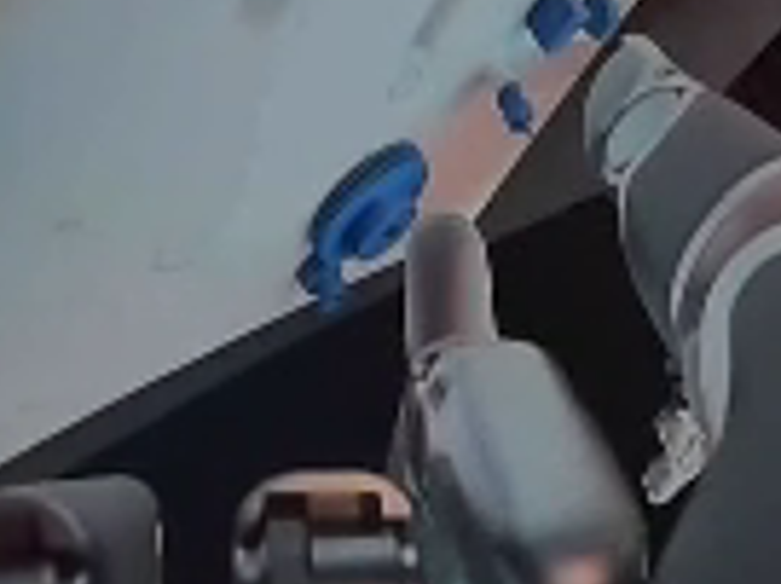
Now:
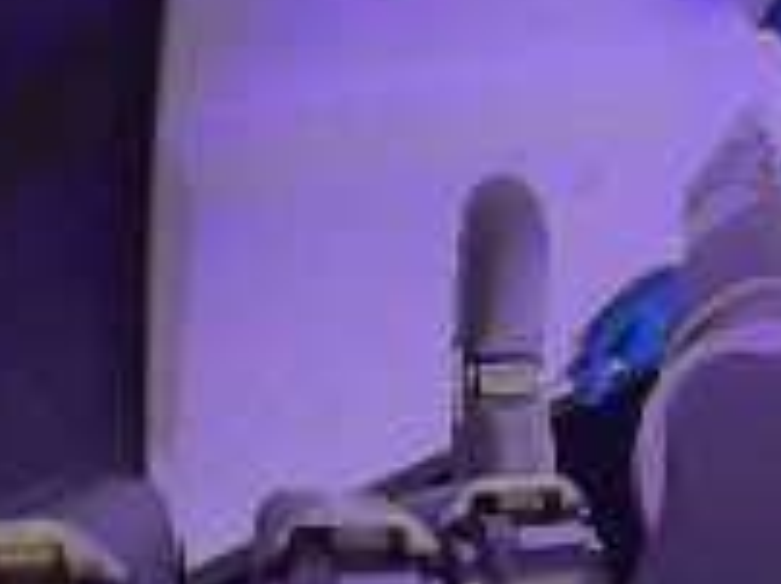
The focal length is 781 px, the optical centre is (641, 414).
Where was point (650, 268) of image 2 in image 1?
[389, 139]
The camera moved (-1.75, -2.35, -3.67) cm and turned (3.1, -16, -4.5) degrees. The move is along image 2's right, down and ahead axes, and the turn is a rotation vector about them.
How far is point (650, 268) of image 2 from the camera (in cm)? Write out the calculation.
Match in image 1: (389, 139)
Lens distortion: too large to triangulate
Estimated depth ~ 36.1 cm
